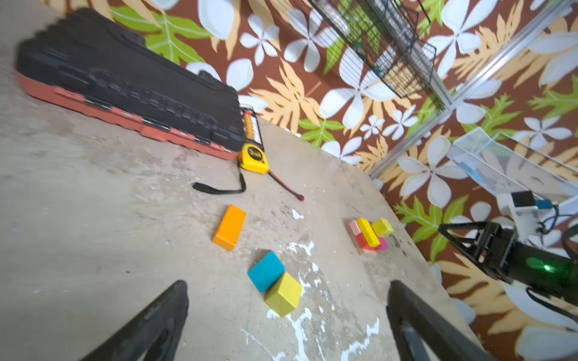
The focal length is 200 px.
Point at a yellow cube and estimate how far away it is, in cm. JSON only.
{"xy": [284, 296], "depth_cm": 23.6}
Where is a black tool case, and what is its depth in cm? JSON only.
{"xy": [107, 78], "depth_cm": 24.6}
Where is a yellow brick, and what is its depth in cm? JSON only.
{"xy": [370, 236], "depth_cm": 43.7}
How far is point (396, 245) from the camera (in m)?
0.607
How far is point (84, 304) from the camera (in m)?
0.160
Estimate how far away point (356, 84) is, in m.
0.652
